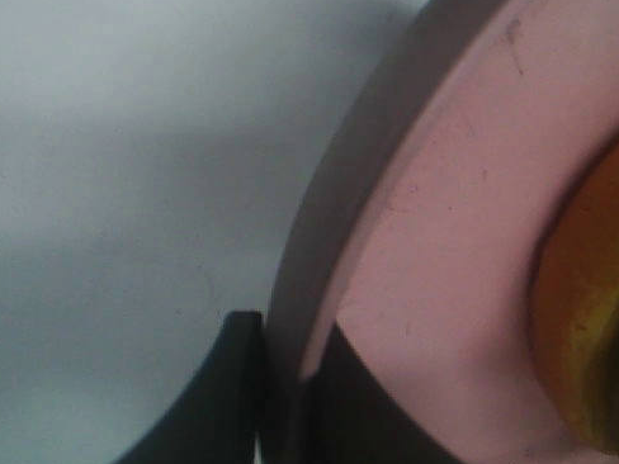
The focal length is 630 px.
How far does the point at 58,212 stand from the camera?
0.202 metres

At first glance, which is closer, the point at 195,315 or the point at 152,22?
the point at 152,22

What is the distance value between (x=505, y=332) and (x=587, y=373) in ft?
0.055

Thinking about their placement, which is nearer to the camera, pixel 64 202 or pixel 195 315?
pixel 64 202

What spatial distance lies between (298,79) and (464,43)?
6.86 inches

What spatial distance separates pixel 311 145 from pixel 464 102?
0.157m

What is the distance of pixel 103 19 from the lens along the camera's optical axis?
18.9 centimetres

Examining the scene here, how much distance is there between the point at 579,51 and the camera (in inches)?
4.43

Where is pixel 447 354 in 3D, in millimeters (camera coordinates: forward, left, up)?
(132, -28, -25)

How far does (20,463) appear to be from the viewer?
0.747 feet

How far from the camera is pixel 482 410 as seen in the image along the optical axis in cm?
14.1

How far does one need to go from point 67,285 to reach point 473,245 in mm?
145

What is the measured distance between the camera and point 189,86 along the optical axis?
21.6 cm

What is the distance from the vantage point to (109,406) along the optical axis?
0.799ft

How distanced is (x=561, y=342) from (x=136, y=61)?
0.484 feet

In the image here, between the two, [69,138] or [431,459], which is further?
[69,138]

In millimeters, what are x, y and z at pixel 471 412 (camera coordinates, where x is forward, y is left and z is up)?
(140, -34, -38)

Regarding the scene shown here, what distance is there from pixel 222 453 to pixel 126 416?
0.193 meters

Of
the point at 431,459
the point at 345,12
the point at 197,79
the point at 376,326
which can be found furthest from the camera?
the point at 345,12

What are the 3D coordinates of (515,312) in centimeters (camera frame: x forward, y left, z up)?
(14.0, -4.4, -1.7)

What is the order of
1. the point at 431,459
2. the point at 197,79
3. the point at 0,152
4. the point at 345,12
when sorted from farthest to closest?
the point at 345,12
the point at 197,79
the point at 0,152
the point at 431,459

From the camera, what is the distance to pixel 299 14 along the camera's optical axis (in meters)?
0.234

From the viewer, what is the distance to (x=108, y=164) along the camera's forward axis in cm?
20.7
